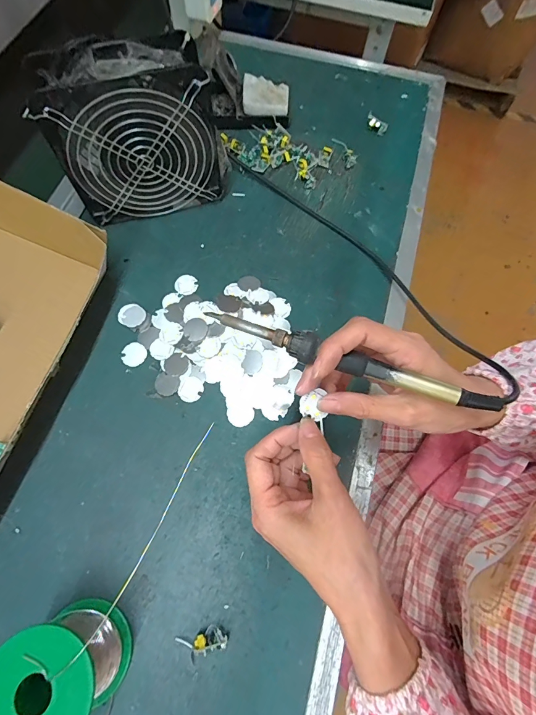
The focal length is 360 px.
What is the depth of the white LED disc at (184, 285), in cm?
40.1
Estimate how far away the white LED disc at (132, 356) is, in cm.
36.6
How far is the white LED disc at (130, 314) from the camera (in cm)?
38.1
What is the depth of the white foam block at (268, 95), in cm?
47.8
